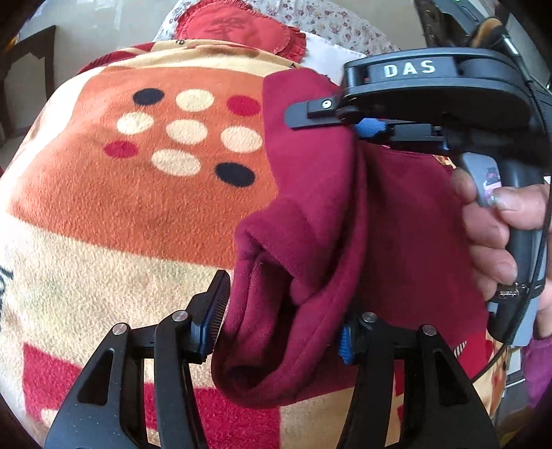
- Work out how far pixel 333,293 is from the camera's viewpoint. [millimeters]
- 85 mm
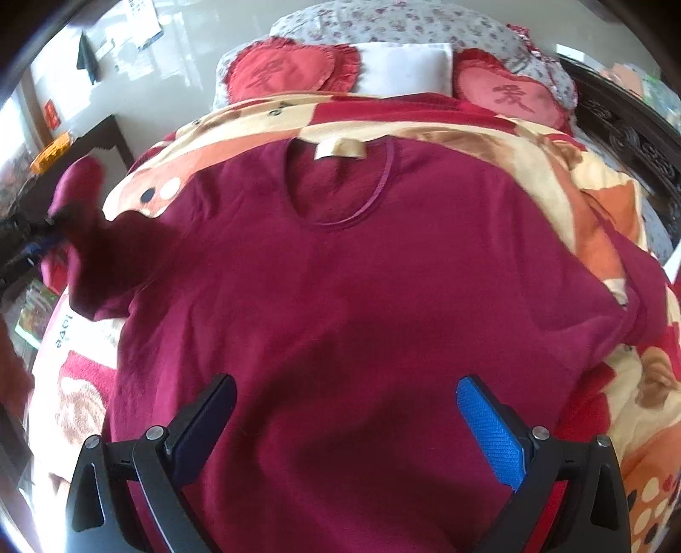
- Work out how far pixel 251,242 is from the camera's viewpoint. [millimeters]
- 216 mm
